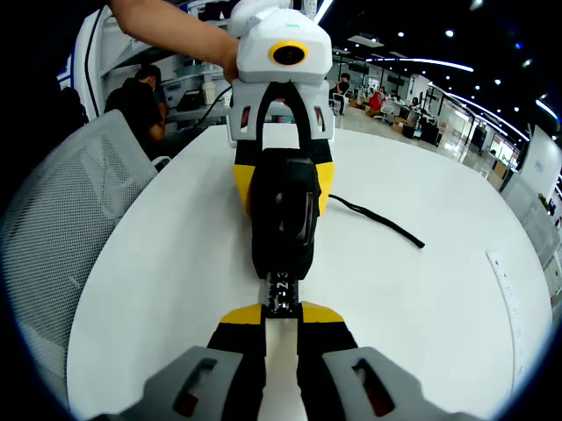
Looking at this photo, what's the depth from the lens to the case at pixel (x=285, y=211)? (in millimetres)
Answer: 116 millimetres or so.
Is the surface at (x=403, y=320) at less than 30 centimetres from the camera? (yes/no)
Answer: yes
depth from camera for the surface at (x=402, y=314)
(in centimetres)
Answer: 12.5 centimetres from the camera.
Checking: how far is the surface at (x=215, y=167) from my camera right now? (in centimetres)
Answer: 28.5 centimetres or so.
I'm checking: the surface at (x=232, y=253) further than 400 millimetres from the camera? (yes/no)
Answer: no
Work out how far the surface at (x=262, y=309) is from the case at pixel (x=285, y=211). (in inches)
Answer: I get 2.4 inches.
